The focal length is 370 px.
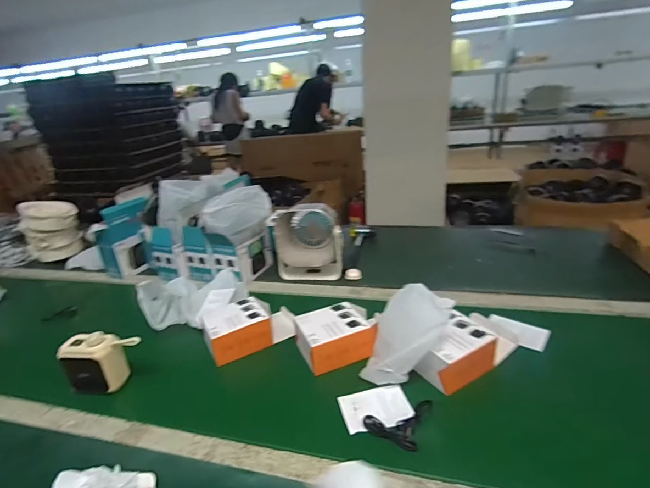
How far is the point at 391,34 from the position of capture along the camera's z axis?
2147 millimetres

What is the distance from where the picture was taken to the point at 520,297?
0.812 metres

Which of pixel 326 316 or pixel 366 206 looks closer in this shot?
pixel 326 316

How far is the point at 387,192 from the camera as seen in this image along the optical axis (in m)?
2.681

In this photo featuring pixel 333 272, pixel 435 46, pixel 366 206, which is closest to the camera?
pixel 333 272

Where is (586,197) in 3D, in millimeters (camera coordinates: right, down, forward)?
(1331, -239, 1930)

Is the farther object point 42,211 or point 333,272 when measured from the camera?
point 42,211

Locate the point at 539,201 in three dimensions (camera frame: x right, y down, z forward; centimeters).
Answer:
(106.4, -20.7, 186.4)

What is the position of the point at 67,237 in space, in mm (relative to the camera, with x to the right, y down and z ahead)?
(-830, -20, 1150)

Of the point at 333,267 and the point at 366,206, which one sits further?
the point at 366,206

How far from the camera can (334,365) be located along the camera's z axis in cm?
61.9

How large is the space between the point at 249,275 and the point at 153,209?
1.009 feet

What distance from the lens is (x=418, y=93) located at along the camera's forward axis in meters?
2.284

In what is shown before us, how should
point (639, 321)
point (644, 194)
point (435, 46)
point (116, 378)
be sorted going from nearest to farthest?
point (116, 378)
point (639, 321)
point (644, 194)
point (435, 46)

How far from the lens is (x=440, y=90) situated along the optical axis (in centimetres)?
228.3

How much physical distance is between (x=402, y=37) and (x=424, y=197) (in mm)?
1018

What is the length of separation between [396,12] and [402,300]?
2037 millimetres

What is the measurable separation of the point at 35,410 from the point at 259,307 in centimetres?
40.3

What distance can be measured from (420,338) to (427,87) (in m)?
2.093

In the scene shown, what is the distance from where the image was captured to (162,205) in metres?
0.942

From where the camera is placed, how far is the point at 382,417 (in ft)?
1.741

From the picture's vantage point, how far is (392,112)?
239.1 cm

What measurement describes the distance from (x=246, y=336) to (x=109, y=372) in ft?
0.768
